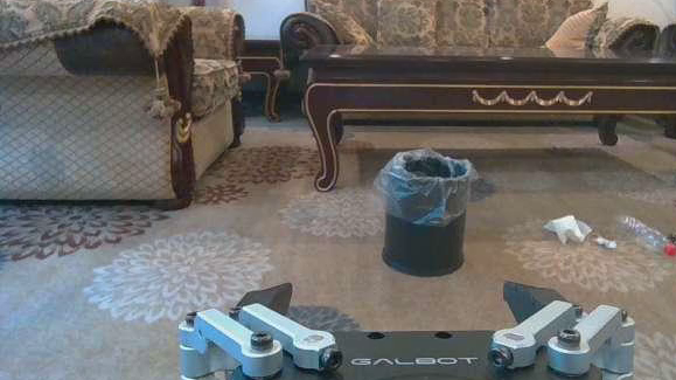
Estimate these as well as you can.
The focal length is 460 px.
[INFO] the trash bin near <424, 185> width estimate: 20.6 cm.
[INFO] the trash bin near <424, 185> length estimate: 34.0 cm.
